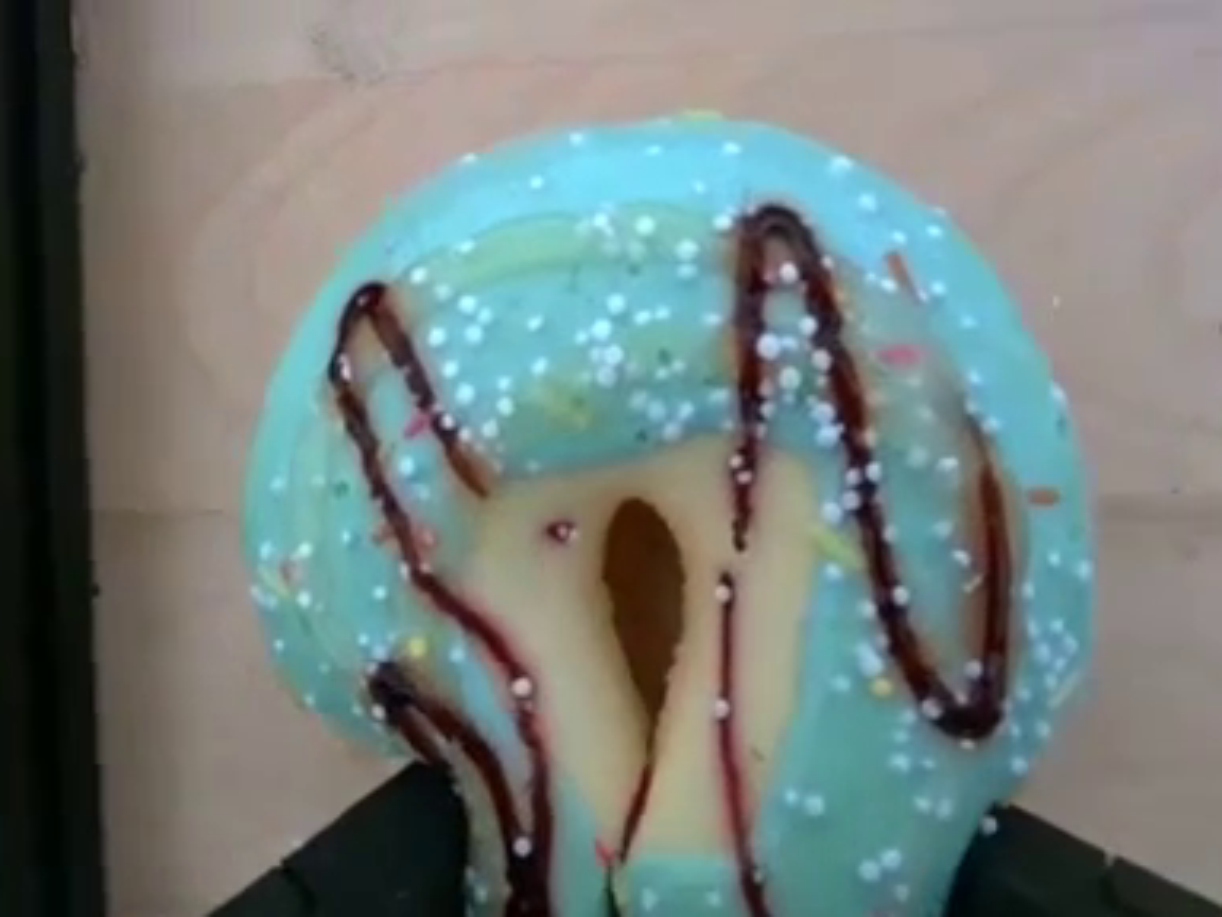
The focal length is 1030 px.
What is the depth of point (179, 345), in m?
0.121
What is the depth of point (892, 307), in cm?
7.8
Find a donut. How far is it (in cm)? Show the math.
Position in the image: (666, 539)
Edges: (414, 759), (1068, 423)
Apparent size = √((1068 - 414)² + (759 - 423)²) = 735 px
Physical size ≈ 6.0 cm
Distance from the camera = focal length × physical size / apparent size = 1030 × 6.0 / 735 = 8.4 cm
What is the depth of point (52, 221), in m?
0.116
